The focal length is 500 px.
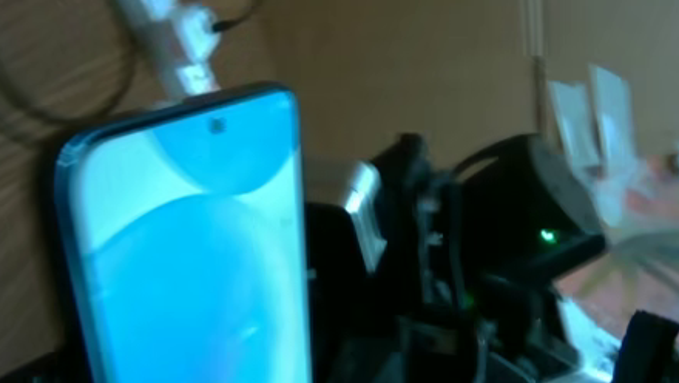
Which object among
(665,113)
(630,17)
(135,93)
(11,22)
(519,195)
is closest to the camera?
(519,195)

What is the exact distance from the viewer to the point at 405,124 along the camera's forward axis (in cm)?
92.0

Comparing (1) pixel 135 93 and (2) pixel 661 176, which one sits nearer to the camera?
(1) pixel 135 93

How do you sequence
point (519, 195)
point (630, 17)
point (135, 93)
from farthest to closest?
point (630, 17), point (135, 93), point (519, 195)

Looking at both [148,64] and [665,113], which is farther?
[665,113]

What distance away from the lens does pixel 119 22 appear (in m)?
0.463

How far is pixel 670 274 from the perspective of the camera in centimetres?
100.7

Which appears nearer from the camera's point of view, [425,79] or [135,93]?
[135,93]

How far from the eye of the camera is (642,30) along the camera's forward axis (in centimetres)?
78.5

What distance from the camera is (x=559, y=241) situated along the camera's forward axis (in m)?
0.236

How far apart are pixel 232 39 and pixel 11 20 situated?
38.8cm

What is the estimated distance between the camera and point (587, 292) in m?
1.057

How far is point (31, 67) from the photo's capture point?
0.357 m

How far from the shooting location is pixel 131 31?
1.573 feet

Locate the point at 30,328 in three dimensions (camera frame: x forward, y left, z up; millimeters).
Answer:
(327, 200, -88)

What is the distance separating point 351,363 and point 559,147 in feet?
2.713

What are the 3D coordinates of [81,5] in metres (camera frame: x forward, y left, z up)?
(0.415, 0.213, 0.154)

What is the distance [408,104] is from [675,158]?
49.1 cm

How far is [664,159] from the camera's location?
88.5 cm

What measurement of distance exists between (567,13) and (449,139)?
0.284 meters

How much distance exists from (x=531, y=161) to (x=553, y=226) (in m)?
0.032

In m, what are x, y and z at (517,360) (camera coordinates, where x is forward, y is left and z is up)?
(0.288, -0.103, -0.098)

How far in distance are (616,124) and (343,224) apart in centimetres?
85.7
